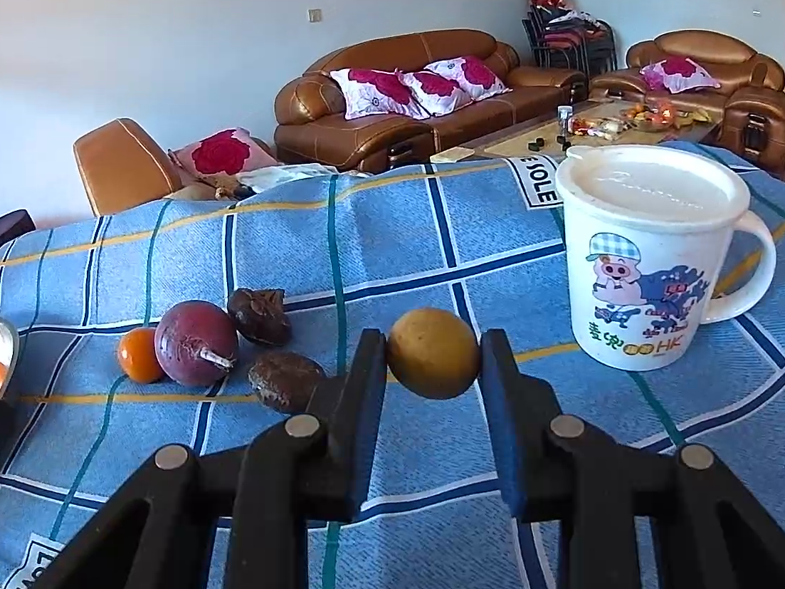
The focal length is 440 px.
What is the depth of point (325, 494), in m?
0.061
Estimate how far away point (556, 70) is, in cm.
326.5
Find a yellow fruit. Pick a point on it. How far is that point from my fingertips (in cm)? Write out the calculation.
Where the fingertips would meet: at (432, 350), depth: about 12.9 cm
Yellow fruit: at (433, 351), depth: about 11.4 cm
Ahead = object depth - fingertip depth = 11.4 - 12.9 = -1.5 cm
Right of the fingertips: about 0.0 cm
Down from the fingertips: about -0.4 cm
Distance = sqrt(ahead^2 + right^2 + down^2) = sqrt((-1.5)^2 + 0.0^2 + (-0.4)^2) = 1.6 cm
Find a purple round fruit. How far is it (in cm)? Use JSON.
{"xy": [196, 338], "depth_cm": 21.3}
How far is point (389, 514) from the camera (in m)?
0.150
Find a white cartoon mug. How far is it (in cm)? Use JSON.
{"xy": [651, 216], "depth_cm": 16.1}
